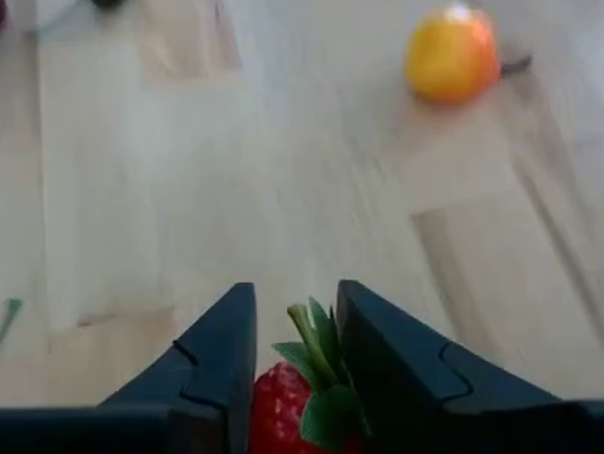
Q: Suppose someone exchanges the positions of the strawberry located at [308, 423] and the small orange fruit located at [451, 69]; where would the small orange fruit located at [451, 69] sit relative to the strawberry located at [308, 423] in the photo, left or right? Return JSON.
A: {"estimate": "left"}
Q: Would the strawberry located at [308, 423] lead if the strawberry located at [308, 423] and the small orange fruit located at [451, 69] got reeled in toward the camera together? Return JSON.
A: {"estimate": "yes"}
Q: If the strawberry located at [308, 423] and the small orange fruit located at [451, 69] were packed in a box in reverse order from how the photo shows them, which side would the strawberry located at [308, 423] be on, right or left? Return JSON.
A: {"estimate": "right"}
